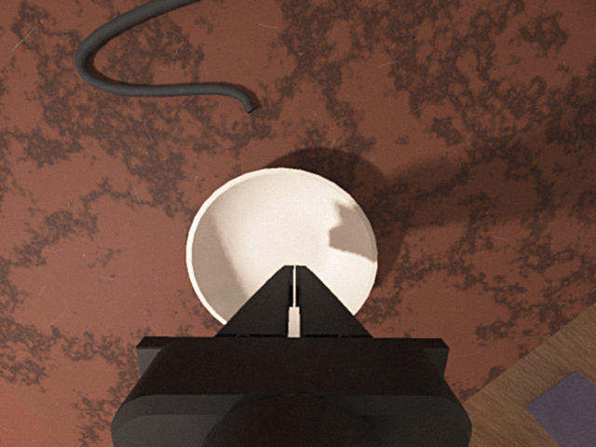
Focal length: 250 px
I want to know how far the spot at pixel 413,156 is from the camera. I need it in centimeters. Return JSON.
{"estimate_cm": 17.2}
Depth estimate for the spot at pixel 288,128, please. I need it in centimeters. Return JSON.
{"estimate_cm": 16.8}
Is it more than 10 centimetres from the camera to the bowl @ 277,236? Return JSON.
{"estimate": true}
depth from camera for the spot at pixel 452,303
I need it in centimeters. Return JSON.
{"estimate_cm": 20.4}
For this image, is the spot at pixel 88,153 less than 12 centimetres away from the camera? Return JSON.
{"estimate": false}
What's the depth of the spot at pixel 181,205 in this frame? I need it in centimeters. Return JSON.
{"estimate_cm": 18.4}
